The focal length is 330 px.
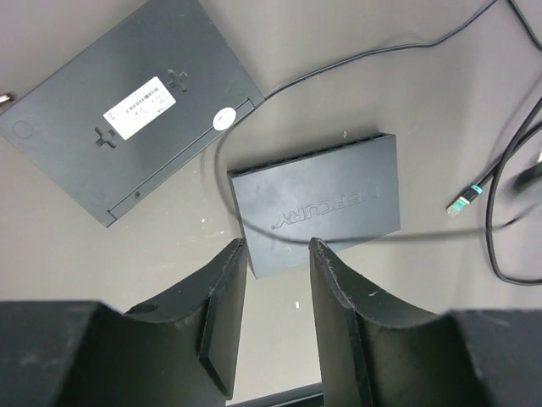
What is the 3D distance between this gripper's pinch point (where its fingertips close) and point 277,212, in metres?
0.144

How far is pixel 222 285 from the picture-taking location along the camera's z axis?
9.1cm

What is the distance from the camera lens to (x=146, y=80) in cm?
23.2

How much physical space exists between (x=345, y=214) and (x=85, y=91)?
9.18 inches

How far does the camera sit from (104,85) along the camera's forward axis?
0.737 ft

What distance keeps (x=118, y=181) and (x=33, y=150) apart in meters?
0.057

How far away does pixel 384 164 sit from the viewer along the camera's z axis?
312 mm

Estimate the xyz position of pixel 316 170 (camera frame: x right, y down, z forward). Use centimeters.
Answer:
(3.6, -3.0, 29.3)

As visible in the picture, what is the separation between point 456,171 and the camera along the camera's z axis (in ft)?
1.227

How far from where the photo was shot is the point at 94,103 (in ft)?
0.742

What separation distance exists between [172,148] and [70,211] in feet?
0.327

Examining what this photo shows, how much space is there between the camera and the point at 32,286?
0.890ft

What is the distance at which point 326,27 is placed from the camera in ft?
0.928

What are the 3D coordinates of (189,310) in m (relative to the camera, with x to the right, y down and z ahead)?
(-0.018, 0.023, 0.071)

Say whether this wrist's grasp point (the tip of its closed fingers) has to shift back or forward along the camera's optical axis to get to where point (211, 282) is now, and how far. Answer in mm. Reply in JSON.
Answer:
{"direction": "back", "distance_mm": 57}

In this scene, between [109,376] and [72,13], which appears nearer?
[109,376]

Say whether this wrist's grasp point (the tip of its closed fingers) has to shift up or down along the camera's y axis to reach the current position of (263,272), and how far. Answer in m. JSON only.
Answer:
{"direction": "down", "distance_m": 0.044}

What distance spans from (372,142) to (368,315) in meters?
0.257

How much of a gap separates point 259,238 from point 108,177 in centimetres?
13.1

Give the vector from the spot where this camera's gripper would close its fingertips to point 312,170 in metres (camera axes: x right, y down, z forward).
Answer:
(0.032, -0.048, 0.143)

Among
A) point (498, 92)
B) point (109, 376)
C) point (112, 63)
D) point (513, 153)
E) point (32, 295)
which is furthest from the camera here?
point (513, 153)

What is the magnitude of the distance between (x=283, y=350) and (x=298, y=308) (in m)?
0.055

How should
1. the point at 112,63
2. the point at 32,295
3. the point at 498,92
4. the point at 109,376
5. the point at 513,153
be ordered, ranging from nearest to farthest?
the point at 109,376, the point at 112,63, the point at 32,295, the point at 498,92, the point at 513,153

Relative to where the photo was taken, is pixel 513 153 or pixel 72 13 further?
pixel 513 153

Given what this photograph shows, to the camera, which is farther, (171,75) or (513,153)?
(513,153)

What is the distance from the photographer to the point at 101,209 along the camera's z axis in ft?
0.809

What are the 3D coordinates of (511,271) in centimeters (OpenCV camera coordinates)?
(33.1, 9.4, 45.7)
